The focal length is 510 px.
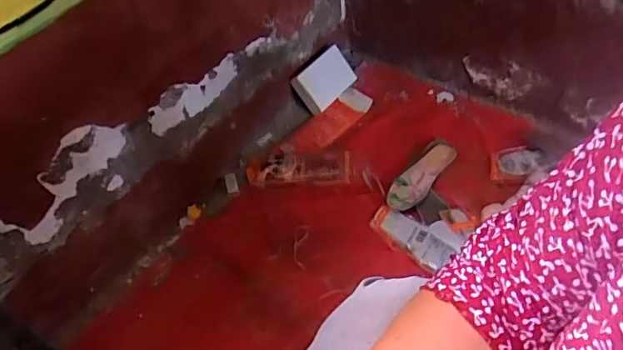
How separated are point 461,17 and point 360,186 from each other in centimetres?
42.5

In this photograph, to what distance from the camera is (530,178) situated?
1.06m

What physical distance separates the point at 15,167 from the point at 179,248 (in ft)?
1.26

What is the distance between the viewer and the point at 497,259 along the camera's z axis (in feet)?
1.10

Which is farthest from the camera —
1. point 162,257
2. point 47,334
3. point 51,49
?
point 162,257

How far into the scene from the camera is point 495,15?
103.9 centimetres

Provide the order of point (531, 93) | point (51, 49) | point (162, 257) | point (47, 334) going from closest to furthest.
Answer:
point (51, 49)
point (47, 334)
point (162, 257)
point (531, 93)

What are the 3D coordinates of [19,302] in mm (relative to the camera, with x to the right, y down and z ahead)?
(-472, 205, 816)

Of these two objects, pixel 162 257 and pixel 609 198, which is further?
pixel 162 257

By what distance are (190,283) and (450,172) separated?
1.900 ft

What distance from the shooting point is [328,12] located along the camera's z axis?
1204mm

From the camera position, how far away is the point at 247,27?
0.99m

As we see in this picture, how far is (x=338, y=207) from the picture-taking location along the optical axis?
1049 millimetres

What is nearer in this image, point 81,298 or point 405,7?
point 81,298

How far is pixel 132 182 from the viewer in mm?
914

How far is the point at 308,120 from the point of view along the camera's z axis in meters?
1.22

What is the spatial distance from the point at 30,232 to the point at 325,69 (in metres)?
0.71

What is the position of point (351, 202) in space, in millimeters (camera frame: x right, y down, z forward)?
(82, 56, 1052)

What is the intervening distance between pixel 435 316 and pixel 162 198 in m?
0.77

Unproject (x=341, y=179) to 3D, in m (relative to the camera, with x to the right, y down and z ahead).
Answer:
(0.065, 0.010, 1.105)

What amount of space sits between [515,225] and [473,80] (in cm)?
95.7

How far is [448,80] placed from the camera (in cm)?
122.9
